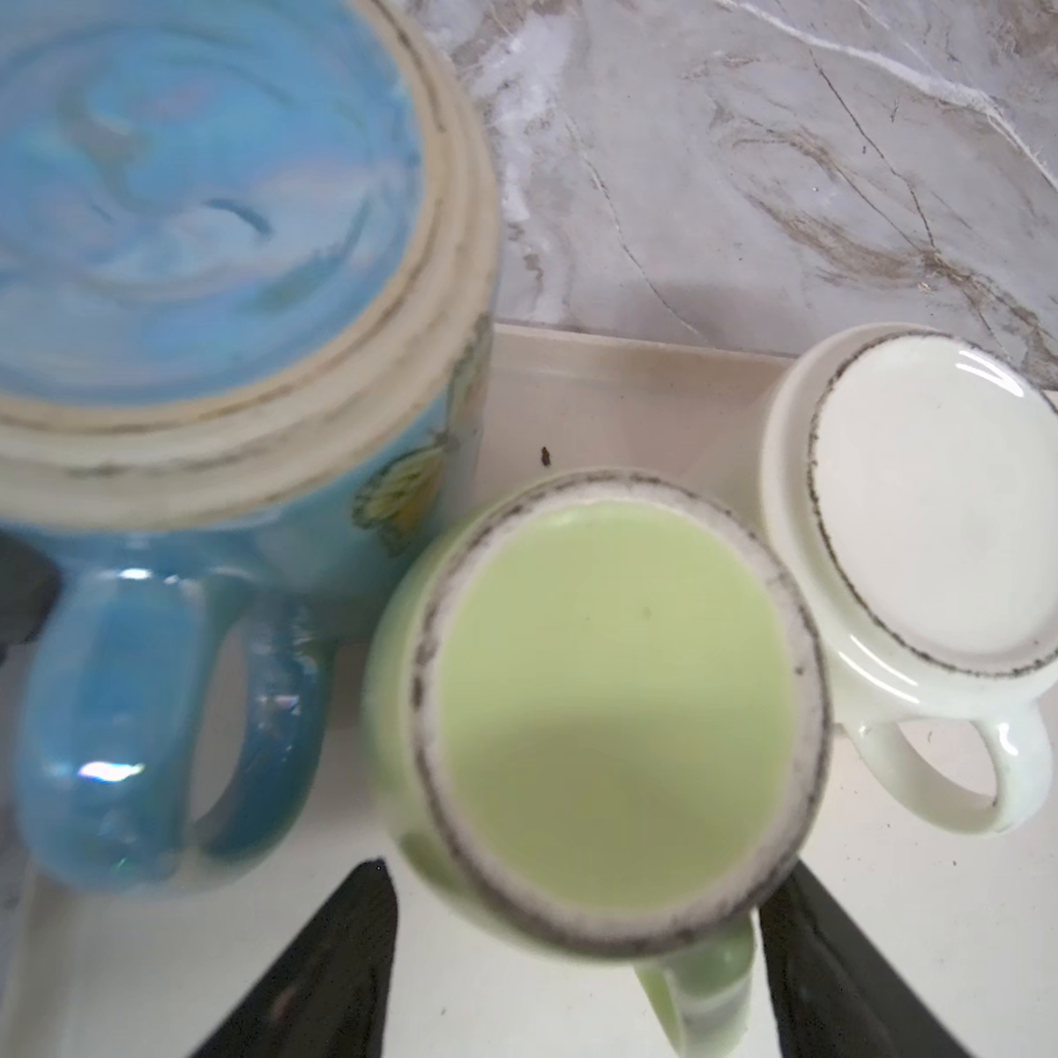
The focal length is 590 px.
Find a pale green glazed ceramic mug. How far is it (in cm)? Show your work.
Pixel: (595, 692)
Edges: (493, 930), (750, 533)
Apparent span = √((750 − 493)² + (930 − 533)²) = 473 px
Actual span ≈ 5.6 cm
Depth = focal length × actual span / apparent span = 590 × 5.6 / 473 = 7.0 cm
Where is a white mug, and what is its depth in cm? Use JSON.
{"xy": [906, 472], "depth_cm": 11.9}
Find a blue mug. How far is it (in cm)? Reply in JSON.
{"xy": [125, 233], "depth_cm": 6.3}
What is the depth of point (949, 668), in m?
0.111
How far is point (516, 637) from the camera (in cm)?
7.4
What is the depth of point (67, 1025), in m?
0.134
